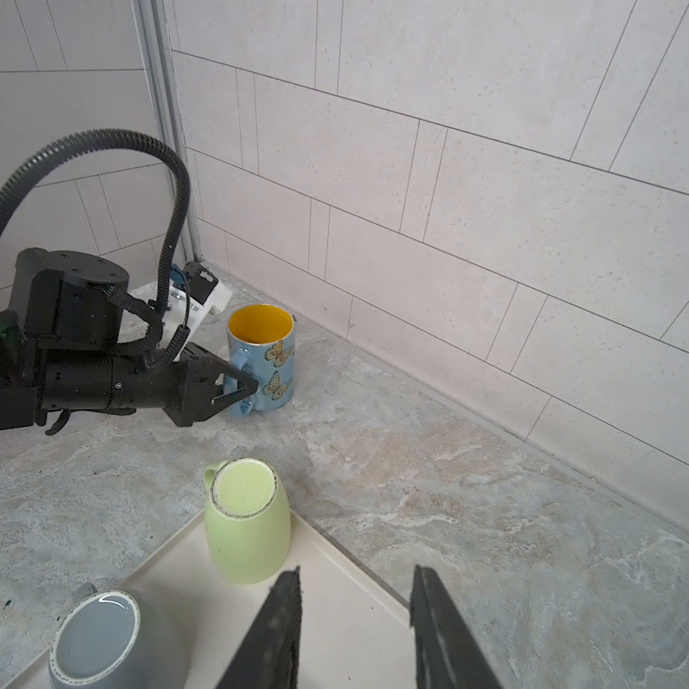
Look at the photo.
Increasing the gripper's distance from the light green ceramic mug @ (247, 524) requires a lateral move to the right.
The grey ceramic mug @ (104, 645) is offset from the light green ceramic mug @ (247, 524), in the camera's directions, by 2.9 inches to the left, 1.9 inches down and 2.8 inches back.
